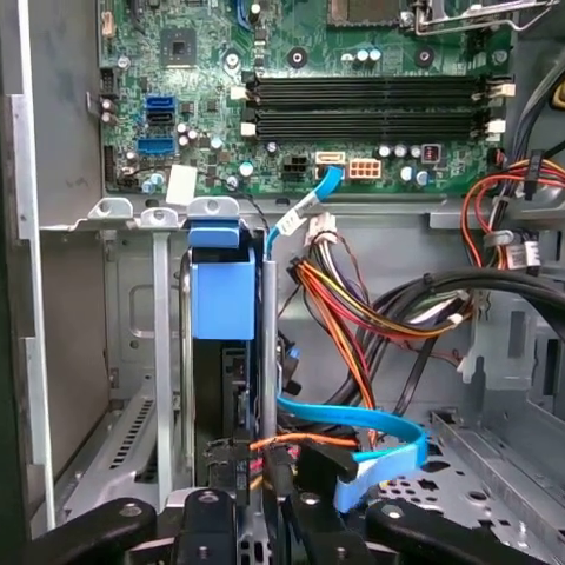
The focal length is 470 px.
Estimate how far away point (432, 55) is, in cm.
28.0
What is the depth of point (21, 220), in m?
0.150
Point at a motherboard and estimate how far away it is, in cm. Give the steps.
Position in the image: (258, 94)
Edge pixels: (99, 98), (506, 98)
Size in the image = 506 - 99 = 407 px
Actual size ≈ 24.1 cm
Depth = focal length · actual size / size in the image = 470 · 24.1 / 407 = 27.8 cm
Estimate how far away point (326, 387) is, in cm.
32.4
